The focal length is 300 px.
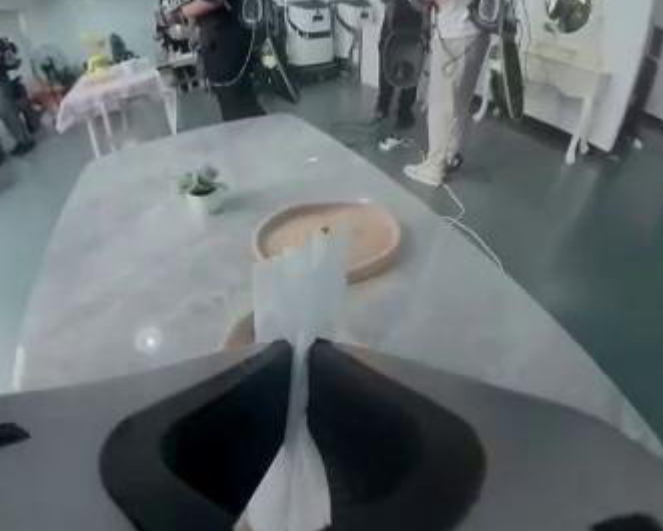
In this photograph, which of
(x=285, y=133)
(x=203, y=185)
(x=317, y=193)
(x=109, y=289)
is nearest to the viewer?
(x=109, y=289)

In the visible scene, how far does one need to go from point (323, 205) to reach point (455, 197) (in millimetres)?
1582

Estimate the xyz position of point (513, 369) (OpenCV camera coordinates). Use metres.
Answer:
(0.208, 0.127, 0.331)

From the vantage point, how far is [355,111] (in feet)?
9.001

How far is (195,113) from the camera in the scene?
280.3 centimetres

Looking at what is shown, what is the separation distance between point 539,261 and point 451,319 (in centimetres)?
145.6

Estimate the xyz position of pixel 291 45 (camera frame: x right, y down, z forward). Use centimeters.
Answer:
(-48.5, -279.7, 316.3)

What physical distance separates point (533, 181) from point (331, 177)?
202.2 cm

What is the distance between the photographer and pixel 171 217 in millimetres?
493

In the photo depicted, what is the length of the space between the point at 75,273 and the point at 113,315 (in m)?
0.129

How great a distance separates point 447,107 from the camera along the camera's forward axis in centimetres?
151.0

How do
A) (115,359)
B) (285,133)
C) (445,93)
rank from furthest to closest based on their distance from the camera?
(445,93), (285,133), (115,359)

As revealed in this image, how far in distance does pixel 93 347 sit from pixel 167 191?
347 mm

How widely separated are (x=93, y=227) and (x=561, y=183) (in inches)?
103.74

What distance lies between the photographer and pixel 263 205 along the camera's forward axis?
20.59 inches

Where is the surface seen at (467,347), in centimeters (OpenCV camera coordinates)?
(15.9, 10.0, 35.1)

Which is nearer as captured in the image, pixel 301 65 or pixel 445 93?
pixel 445 93

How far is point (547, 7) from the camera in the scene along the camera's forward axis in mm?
1674

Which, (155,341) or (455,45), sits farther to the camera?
(455,45)

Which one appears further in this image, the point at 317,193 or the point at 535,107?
the point at 535,107

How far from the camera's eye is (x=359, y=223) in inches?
18.89

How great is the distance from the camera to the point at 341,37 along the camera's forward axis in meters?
3.333

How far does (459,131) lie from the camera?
1.632 metres
